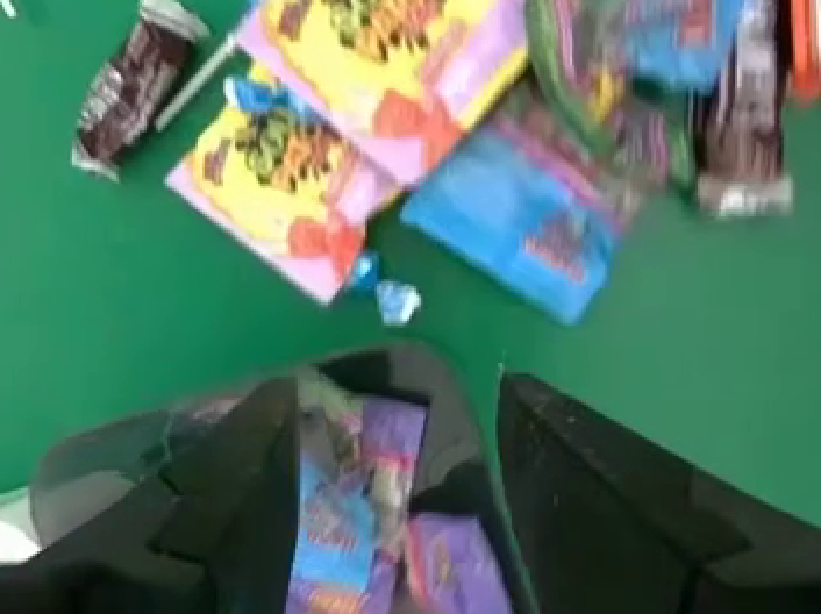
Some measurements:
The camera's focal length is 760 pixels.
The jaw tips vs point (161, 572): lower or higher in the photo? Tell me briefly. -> The jaw tips are higher in the photo.
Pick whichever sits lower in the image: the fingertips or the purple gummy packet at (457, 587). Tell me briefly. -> In the image, the purple gummy packet at (457, 587) appears lower than the fingertips.
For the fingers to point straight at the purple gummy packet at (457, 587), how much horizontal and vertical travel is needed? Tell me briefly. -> Shift 4 cm to the right and 13 cm down.
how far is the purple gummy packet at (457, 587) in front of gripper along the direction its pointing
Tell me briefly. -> Around 11 cm to go.
